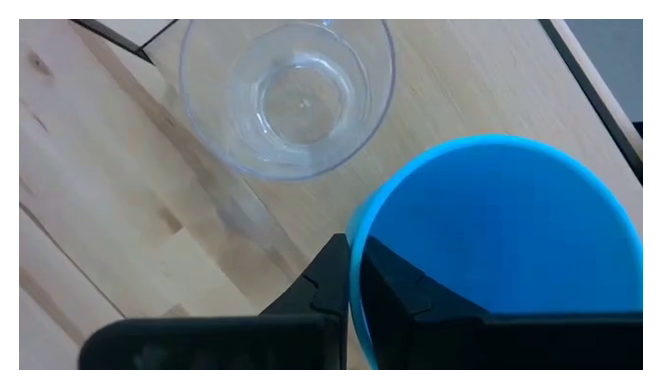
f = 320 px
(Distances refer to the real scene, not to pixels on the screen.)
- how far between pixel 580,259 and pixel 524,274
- 21 millimetres.
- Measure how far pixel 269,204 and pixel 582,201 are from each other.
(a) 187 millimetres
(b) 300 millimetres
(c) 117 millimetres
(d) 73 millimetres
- a
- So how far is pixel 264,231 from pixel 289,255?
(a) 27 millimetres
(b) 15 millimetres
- a
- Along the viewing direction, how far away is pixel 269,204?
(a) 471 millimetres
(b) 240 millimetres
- b
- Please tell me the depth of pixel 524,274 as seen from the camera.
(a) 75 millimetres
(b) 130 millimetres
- b
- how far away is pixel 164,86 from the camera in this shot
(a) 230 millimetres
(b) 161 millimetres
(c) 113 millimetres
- a
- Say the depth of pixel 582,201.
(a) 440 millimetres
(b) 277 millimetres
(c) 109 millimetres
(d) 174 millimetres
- c
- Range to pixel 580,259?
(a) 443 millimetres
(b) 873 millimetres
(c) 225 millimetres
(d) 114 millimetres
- d
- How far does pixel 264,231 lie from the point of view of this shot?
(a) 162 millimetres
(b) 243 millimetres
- b
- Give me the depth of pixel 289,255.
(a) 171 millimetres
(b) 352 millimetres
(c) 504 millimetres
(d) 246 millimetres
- d
